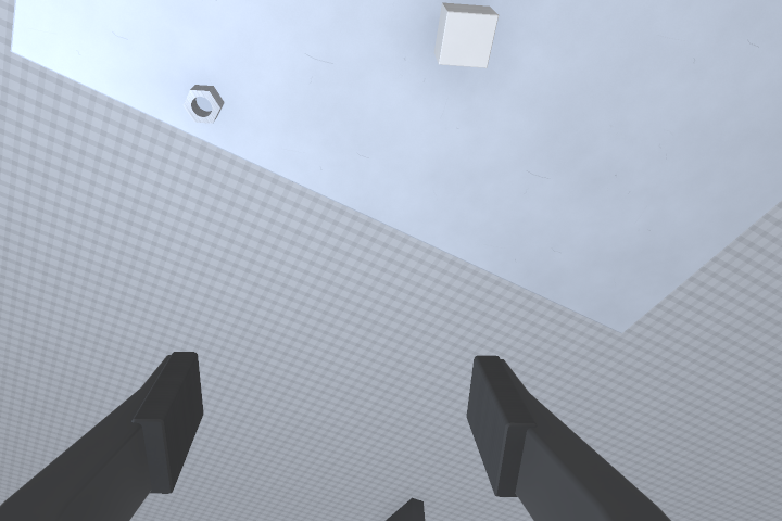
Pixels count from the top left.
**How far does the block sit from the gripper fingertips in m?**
0.269

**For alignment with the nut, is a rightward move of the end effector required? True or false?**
false

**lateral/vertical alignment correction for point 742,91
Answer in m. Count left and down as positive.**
-0.305, -0.081

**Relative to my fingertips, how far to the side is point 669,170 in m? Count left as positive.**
-0.277

